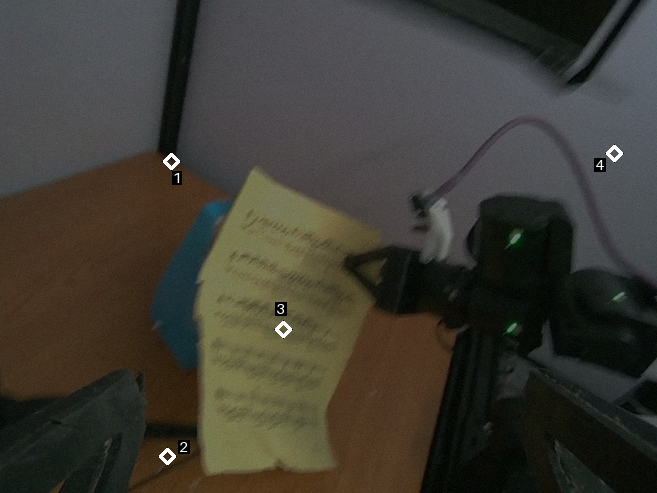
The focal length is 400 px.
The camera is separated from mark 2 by 40.5 cm.
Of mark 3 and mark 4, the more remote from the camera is mark 4.
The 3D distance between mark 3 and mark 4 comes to 51.3 cm.
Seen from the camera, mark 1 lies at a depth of 81.9 cm.
